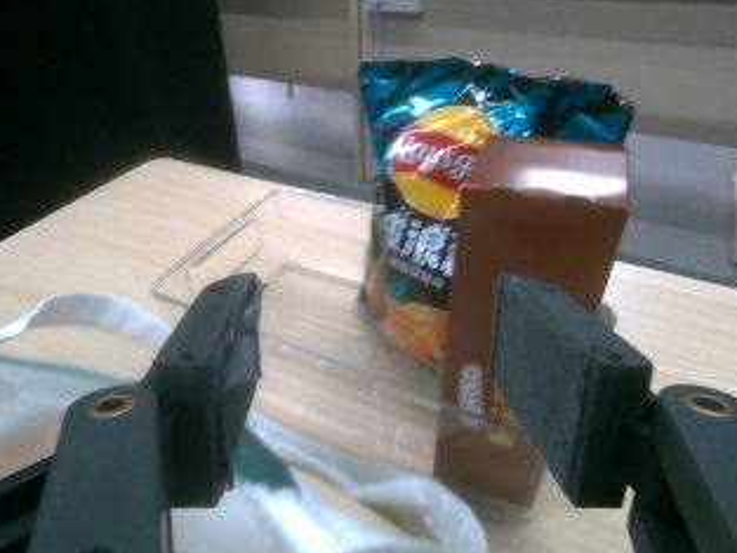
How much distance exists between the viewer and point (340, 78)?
1.695 metres

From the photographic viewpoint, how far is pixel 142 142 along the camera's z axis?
1.478 metres

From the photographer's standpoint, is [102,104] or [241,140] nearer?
[102,104]

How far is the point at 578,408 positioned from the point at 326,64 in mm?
1776

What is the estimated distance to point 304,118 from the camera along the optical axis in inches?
94.48

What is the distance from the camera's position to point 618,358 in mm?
72

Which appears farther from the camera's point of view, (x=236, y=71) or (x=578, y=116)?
(x=236, y=71)

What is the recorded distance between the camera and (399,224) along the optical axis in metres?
0.280

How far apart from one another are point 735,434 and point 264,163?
210.4cm

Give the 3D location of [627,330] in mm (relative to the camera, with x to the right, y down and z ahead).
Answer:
(193, 41, 399)

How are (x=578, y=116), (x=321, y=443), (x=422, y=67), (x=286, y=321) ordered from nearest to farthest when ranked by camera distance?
(x=578, y=116), (x=422, y=67), (x=321, y=443), (x=286, y=321)

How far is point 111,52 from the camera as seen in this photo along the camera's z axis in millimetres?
1297

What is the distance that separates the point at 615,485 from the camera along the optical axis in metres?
0.077

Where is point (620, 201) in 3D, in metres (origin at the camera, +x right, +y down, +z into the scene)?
(0.078, -0.024, 0.166)

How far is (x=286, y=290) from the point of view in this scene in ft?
1.441

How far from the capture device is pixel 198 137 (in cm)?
149.0

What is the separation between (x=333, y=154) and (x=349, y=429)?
6.197ft

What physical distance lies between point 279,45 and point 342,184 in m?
0.526

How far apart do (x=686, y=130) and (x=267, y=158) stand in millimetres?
1436

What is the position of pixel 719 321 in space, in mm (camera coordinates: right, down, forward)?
(264, 34, 406)

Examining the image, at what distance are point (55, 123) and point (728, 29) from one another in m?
1.606

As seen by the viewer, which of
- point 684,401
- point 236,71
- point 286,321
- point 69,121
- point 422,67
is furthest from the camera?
point 236,71

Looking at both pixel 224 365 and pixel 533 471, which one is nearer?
pixel 224 365
